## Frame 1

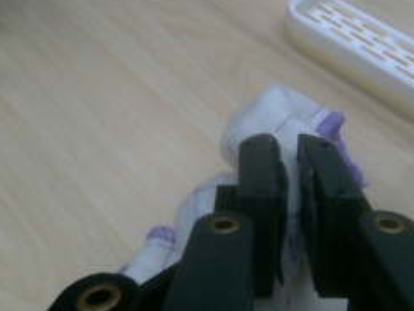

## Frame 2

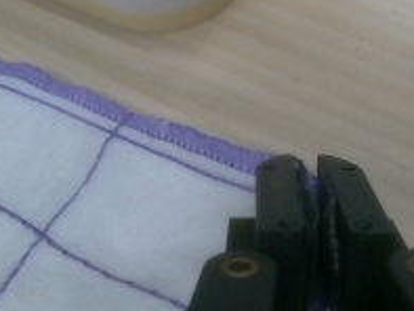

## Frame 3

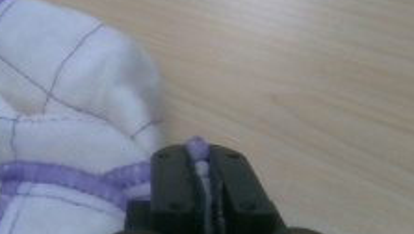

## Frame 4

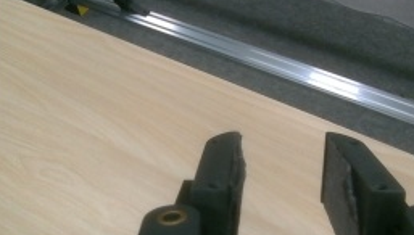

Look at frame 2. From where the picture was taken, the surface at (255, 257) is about 2.8 inches away.
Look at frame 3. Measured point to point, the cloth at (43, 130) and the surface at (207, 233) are 3.1 inches apart.
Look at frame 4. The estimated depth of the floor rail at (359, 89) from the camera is 44.2 inches.
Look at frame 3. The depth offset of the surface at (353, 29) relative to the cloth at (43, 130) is 3.9 inches.
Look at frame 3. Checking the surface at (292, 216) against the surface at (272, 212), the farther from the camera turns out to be the surface at (292, 216).
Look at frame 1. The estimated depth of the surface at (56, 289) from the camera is 7.8 inches.
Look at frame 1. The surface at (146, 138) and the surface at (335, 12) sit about 7.7 inches from each other.
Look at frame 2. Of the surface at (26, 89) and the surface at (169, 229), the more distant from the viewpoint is the surface at (26, 89).
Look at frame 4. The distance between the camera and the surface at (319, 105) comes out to 43.8 inches.
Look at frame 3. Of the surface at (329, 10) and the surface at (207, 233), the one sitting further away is the surface at (329, 10).
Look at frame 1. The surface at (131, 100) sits 10.6 inches from the camera.
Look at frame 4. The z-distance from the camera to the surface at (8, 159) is 13.4 inches.
